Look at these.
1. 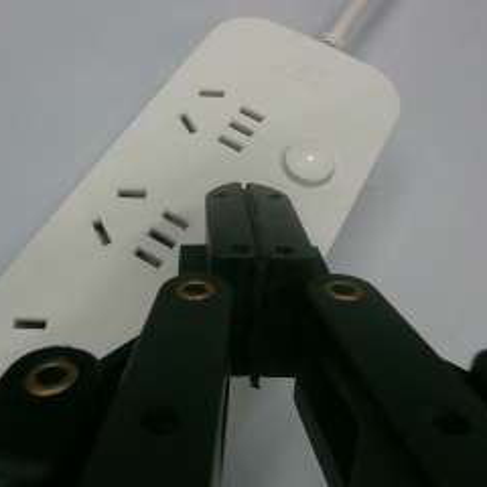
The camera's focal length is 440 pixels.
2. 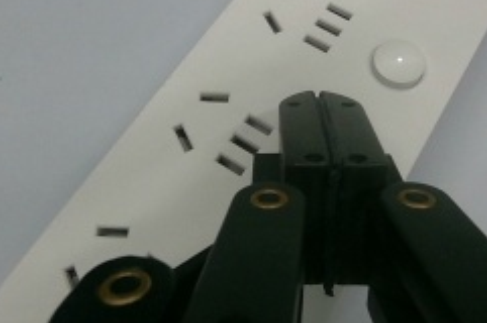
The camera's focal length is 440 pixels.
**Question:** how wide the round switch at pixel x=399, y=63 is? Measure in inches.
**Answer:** roughly 0.6 inches

